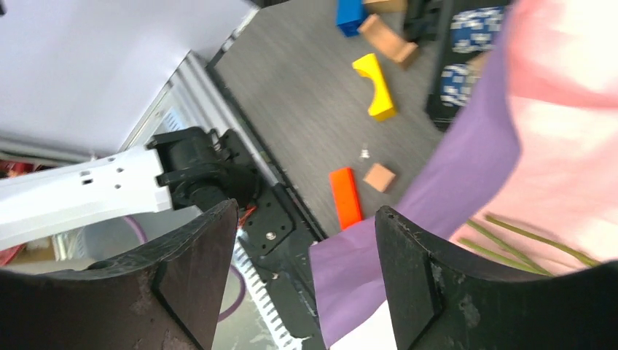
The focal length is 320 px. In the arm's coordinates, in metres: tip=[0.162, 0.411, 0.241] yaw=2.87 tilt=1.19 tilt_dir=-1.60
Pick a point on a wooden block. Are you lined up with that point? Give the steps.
Wooden block: pixel (380, 176)
Going straight down, the gripper lands at: (416, 234)
Offset right in the picture ~ -0.027 m
Offset up in the picture ~ 0.061 m
Picture right, in the arm's axes = (cos(yaw), sin(yaw)) = (cos(2.87), sin(2.87)) = (-0.963, 0.268)
Picture up, in the arm's axes = (-sin(yaw), cos(yaw)) = (-0.268, -0.963)
Move = offset right * picture right + offset up * picture up = -0.027 * (-0.963, 0.268) + 0.061 * (-0.268, -0.963) = (0.010, -0.066) m
New position = tip + move = (0.162, 0.411) + (0.010, -0.066) = (0.172, 0.345) m
Distance to move = sqrt(0.010**2 + (-0.066)**2) = 0.067 m
Lined up (within 0.02 m)? 0.067 >= 0.02, so no
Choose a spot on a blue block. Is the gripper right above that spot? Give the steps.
Blue block: pixel (355, 14)
Going straight down, the gripper lands at: (416, 234)
Offset right in the picture ~ -0.042 m
Offset up in the picture ~ 0.261 m
Picture right, in the arm's axes = (cos(yaw), sin(yaw)) = (cos(2.87), sin(2.87)) = (-0.963, 0.268)
Picture up, in the arm's axes = (-sin(yaw), cos(yaw)) = (-0.268, -0.963)
Move = offset right * picture right + offset up * picture up = -0.042 * (-0.963, 0.268) + 0.261 * (-0.268, -0.963) = (-0.030, -0.263) m
New position = tip + move = (0.162, 0.411) + (-0.030, -0.263) = (0.132, 0.148) m
Distance to move = sqrt((-0.030)**2 + (-0.263)**2) = 0.265 m
Lined up (within 0.02 m)? 0.265 >= 0.02, so no
